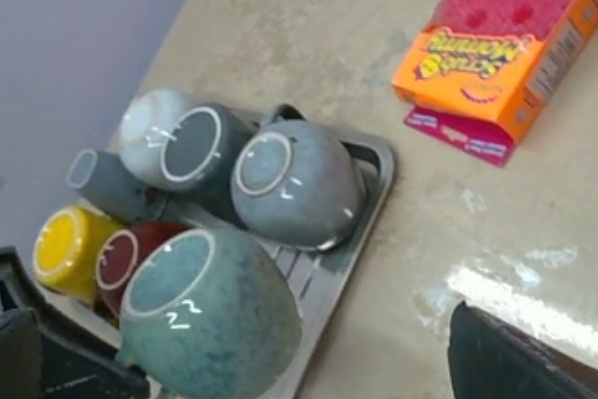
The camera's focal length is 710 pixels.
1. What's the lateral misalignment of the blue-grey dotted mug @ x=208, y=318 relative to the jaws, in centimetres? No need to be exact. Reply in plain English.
The left-right offset of the blue-grey dotted mug @ x=208, y=318 with respect to the end effector is 2 centimetres left.
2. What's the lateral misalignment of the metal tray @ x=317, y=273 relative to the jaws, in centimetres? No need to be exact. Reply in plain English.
The left-right offset of the metal tray @ x=317, y=273 with respect to the end effector is 6 centimetres right.
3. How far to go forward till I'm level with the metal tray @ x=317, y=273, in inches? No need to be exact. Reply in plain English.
Measured along the approach axis, the fingertips are short of the metal tray @ x=317, y=273 by 10 inches.
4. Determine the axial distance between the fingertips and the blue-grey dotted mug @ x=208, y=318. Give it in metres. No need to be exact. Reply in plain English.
The approach-axis offset between the TCP and the blue-grey dotted mug @ x=208, y=318 is 0.15 metres.
